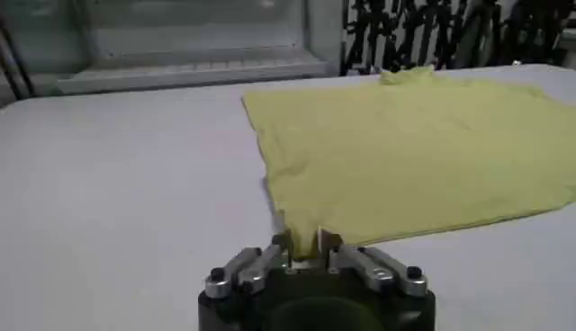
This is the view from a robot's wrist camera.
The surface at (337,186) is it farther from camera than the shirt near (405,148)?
no
